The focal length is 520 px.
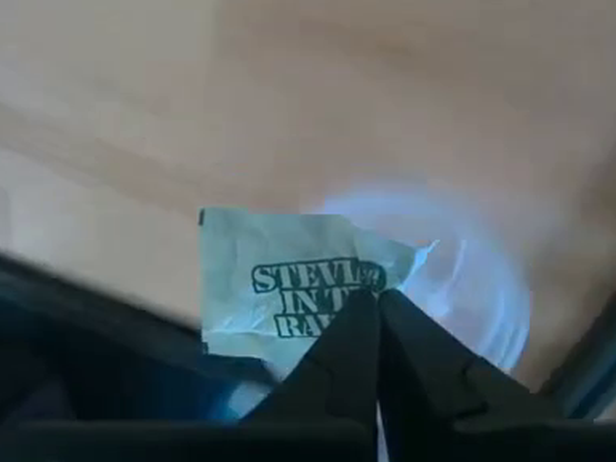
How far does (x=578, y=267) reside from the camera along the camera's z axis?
223 mm

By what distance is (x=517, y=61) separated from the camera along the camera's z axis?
0.186m

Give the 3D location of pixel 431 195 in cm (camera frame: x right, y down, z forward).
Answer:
(5.3, -1.5, 22.0)

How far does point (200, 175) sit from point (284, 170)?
0.130 feet

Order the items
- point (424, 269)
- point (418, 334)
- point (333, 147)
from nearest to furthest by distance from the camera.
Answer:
point (418, 334)
point (333, 147)
point (424, 269)

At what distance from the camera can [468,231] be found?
225 mm

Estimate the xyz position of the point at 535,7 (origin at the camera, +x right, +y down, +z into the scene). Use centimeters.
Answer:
(8.0, -7.8, 17.6)

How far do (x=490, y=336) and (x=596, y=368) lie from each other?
4.9 cm

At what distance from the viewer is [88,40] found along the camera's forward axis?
0.712 ft

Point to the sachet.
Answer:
(277,272)

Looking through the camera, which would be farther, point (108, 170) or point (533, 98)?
point (108, 170)

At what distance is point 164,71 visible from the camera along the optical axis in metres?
0.217

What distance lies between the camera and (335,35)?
19.6cm

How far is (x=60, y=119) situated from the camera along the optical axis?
23.9cm

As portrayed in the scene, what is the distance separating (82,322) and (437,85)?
0.749 feet

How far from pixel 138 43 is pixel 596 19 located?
174 mm

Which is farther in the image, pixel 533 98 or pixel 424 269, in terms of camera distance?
pixel 424 269

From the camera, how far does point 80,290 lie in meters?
0.292
